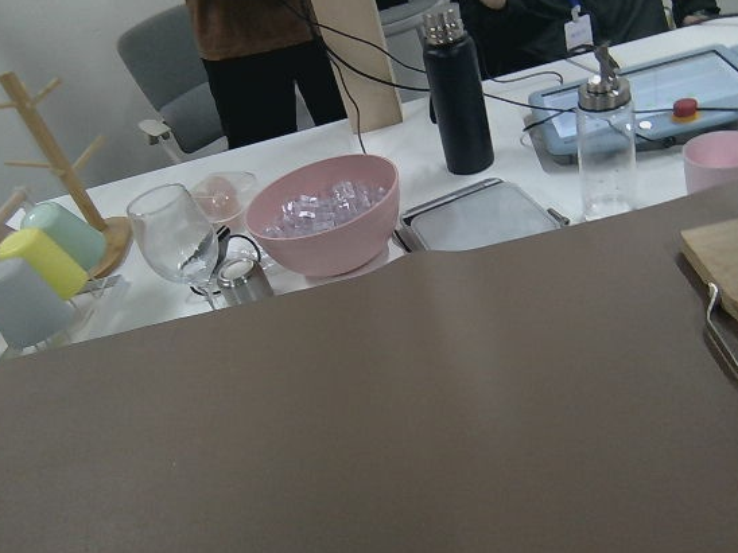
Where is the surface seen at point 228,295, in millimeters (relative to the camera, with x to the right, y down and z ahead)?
(-167, 23, 752)

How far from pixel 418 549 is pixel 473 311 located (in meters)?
0.20

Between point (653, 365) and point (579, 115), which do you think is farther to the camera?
point (579, 115)

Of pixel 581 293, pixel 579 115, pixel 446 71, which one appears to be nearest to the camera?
pixel 581 293

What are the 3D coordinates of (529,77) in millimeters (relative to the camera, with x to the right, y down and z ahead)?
(291, -361, 1131)

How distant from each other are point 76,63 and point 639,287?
241.6 centimetres

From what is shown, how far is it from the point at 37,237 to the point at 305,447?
48.6 centimetres

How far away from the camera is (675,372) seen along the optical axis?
15.74 inches

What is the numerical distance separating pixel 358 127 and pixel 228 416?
2.454ft

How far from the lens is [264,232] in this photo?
30.18 inches

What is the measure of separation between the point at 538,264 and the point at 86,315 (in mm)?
607

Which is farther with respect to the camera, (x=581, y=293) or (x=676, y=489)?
(x=581, y=293)

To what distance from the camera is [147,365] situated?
573 mm

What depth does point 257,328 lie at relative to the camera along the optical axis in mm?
569

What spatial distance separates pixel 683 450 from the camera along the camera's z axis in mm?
356

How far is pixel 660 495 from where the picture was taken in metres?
0.34

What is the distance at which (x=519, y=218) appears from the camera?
71.2 centimetres

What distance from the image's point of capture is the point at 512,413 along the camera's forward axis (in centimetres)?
41.2

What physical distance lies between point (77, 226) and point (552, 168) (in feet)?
2.07

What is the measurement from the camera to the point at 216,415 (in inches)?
19.54

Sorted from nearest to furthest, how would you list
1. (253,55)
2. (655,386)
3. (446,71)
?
(655,386) → (446,71) → (253,55)

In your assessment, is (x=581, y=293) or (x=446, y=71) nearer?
(x=581, y=293)

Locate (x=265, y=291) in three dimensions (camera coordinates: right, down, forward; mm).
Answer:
(-126, 18, 771)
